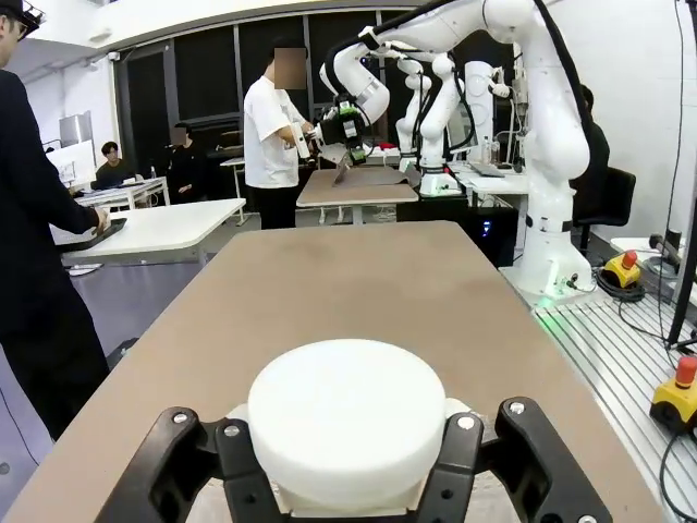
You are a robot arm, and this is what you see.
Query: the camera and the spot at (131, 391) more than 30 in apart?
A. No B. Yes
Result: A
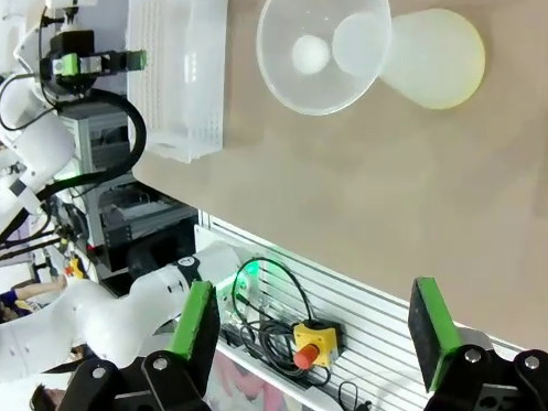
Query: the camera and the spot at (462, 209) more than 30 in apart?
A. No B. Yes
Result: A
